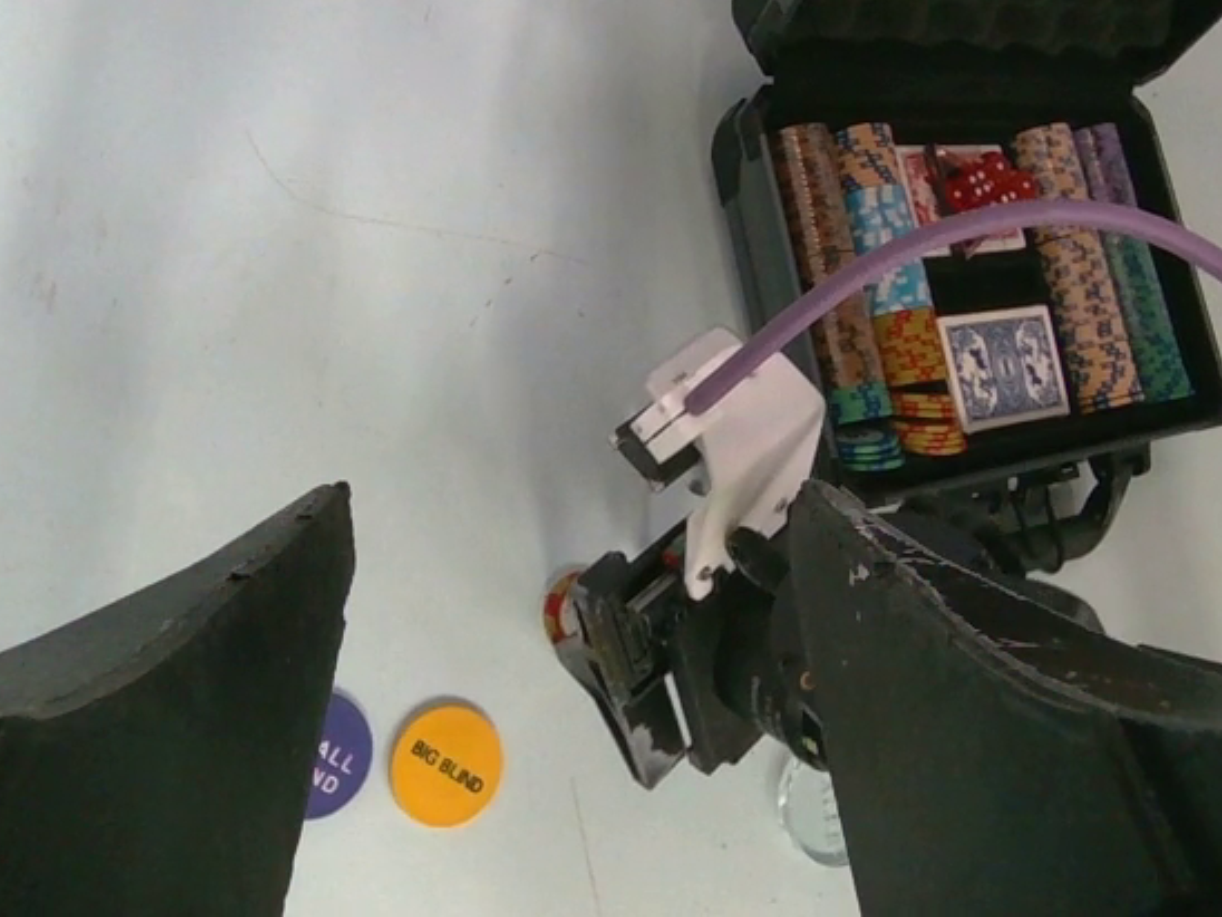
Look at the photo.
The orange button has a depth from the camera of 39.5cm.
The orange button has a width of 4.6cm.
